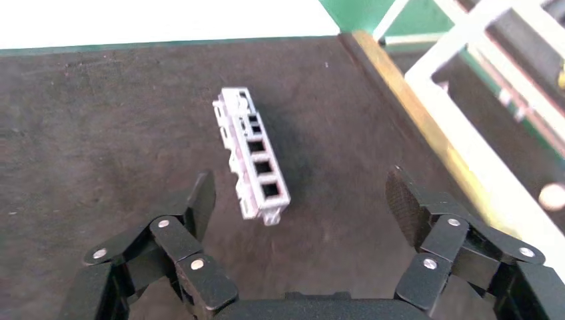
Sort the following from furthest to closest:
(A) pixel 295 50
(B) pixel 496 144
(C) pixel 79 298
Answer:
(B) pixel 496 144
(A) pixel 295 50
(C) pixel 79 298

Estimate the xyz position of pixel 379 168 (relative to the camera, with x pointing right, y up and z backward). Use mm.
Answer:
(105, -5, -317)

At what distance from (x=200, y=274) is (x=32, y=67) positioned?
0.857ft

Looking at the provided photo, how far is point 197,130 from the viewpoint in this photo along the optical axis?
0.261 m

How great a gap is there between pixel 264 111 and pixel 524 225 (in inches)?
16.30

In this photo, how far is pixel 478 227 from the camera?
0.355 ft

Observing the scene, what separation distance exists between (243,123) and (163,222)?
0.509 ft

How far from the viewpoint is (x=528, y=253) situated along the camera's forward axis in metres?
0.095

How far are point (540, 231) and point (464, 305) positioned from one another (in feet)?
0.829

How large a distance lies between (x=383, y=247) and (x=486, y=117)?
1255mm

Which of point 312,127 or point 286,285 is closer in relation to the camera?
point 286,285

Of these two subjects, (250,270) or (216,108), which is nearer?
(250,270)

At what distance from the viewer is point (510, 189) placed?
17.42 inches

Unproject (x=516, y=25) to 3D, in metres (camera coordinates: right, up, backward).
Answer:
(0.606, 0.359, -0.748)

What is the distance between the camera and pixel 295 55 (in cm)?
35.7

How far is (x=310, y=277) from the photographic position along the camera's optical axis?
9.22 inches

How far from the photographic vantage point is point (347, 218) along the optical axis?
0.273m

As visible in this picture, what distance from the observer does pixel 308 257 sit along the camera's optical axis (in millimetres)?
242

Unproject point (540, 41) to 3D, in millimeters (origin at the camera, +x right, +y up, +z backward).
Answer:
(650, 310, -728)

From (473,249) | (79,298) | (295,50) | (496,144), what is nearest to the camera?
(79,298)

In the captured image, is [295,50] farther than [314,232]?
Yes

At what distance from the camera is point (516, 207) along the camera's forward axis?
43.0 cm

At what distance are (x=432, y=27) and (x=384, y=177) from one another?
131.7cm
